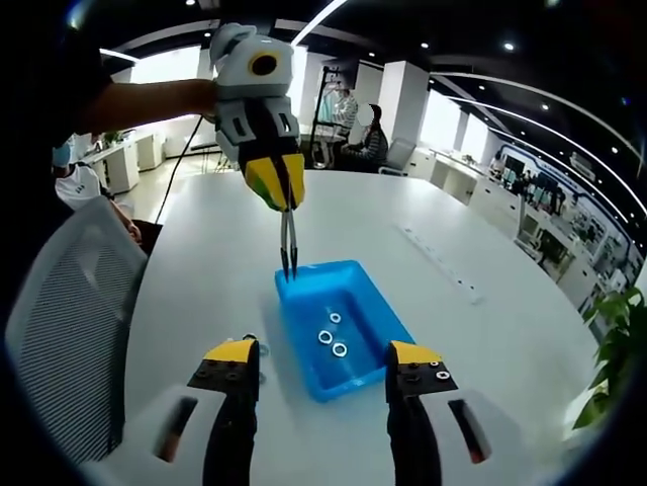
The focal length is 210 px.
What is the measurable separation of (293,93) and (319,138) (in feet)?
6.476

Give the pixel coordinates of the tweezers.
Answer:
(288, 244)

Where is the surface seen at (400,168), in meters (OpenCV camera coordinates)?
(0.862, -0.903, 2.213)

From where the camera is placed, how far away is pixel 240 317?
25.8 cm

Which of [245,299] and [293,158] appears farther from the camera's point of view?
[245,299]

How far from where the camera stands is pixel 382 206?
2.095ft

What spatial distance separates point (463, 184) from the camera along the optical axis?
9.169 feet

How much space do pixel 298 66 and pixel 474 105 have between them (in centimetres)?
458.9

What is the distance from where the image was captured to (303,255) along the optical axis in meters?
0.386

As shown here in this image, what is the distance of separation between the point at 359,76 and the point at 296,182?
4.686 metres

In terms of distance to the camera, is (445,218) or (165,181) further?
(165,181)

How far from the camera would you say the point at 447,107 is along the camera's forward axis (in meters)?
3.805

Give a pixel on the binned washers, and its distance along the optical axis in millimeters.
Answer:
[325, 336], 255 millimeters

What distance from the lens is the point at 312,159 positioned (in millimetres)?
2288

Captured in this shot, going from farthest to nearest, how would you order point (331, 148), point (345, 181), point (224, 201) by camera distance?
point (331, 148) → point (345, 181) → point (224, 201)

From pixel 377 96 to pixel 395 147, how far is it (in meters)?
2.608

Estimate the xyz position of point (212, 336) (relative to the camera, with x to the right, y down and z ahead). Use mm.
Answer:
(-140, 111, 224)

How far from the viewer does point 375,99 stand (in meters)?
3.643

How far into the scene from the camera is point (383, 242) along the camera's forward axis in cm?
46.7
